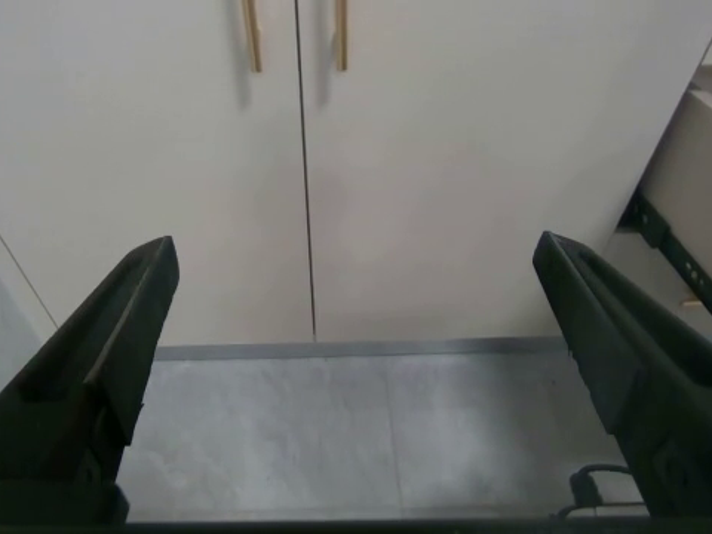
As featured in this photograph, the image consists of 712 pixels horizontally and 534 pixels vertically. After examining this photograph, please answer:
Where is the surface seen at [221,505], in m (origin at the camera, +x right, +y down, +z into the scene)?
(-0.196, 0.347, 0.686)

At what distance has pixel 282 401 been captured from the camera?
0.799 metres

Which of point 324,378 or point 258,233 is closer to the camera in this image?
point 258,233

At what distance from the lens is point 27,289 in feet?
2.022

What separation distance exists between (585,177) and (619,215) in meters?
0.087

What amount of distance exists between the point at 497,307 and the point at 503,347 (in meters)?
0.186

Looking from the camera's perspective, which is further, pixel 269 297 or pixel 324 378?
pixel 324 378

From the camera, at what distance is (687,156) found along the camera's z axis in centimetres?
56.1

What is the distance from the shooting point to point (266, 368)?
2.759ft

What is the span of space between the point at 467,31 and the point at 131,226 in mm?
425

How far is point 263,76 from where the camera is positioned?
459 mm

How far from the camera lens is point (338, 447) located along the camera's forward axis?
2.463 feet

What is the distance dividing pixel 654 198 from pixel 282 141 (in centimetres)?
45.9

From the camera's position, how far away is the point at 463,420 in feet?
2.598

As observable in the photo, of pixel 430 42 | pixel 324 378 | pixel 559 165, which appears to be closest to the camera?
pixel 430 42

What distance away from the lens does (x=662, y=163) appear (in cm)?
59.6

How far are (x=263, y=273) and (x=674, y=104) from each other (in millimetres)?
502

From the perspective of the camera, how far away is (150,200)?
0.544m

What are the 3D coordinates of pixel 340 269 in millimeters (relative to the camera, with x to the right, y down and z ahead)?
(-22, 2, 644)

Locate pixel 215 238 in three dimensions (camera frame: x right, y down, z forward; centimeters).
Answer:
(-17.5, -3.6, 58.9)

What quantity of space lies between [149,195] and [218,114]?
13.4 cm

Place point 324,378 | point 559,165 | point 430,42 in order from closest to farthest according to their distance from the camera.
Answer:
point 430,42 < point 559,165 < point 324,378

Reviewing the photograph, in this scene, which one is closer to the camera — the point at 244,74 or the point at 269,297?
the point at 244,74
